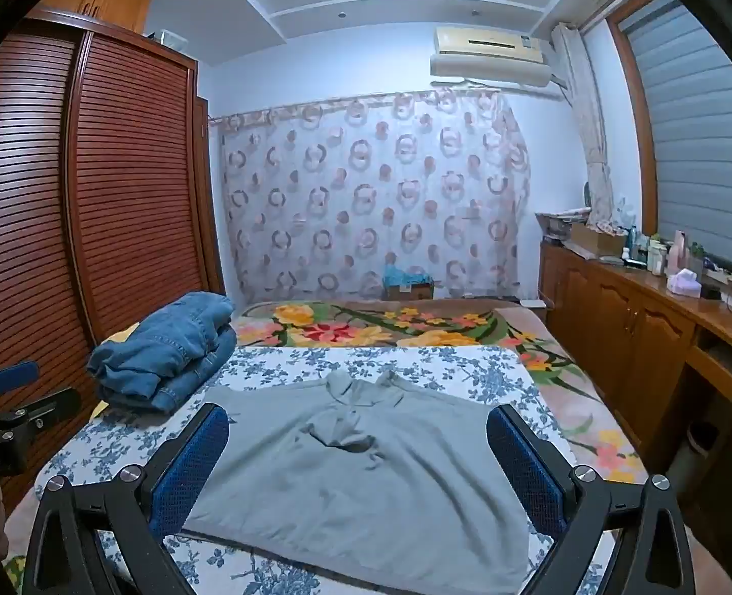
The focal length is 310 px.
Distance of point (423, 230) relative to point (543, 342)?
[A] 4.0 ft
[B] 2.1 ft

A

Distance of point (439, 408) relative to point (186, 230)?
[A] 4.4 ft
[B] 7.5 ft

A

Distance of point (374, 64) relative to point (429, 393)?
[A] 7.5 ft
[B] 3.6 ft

A

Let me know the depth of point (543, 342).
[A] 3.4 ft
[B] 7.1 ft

A

